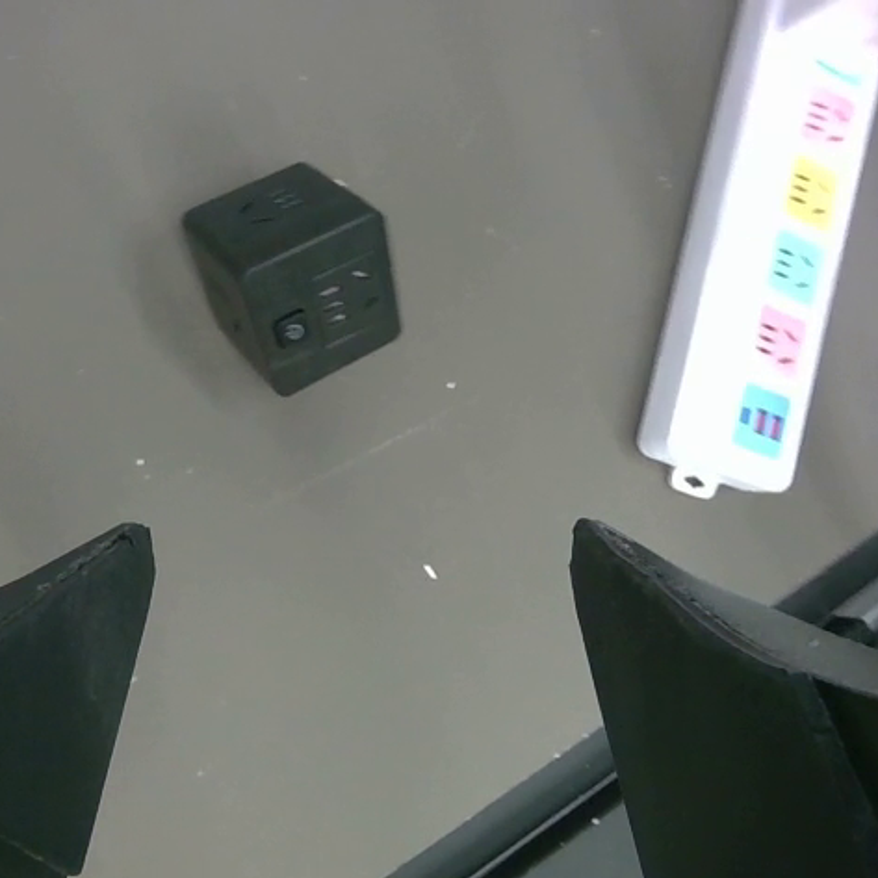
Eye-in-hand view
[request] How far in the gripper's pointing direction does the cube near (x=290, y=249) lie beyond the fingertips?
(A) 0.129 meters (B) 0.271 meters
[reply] (A) 0.129 meters
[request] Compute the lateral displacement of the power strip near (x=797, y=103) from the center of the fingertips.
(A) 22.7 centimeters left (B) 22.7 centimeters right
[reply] (B) 22.7 centimeters right
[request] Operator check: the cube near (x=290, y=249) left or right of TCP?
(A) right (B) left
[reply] (B) left
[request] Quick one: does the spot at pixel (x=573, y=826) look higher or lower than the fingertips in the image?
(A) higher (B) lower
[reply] (B) lower
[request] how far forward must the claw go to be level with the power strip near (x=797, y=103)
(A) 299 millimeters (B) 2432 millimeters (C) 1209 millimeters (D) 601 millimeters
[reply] (A) 299 millimeters
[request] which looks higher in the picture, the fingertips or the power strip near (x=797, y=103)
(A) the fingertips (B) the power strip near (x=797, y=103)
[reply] (B) the power strip near (x=797, y=103)
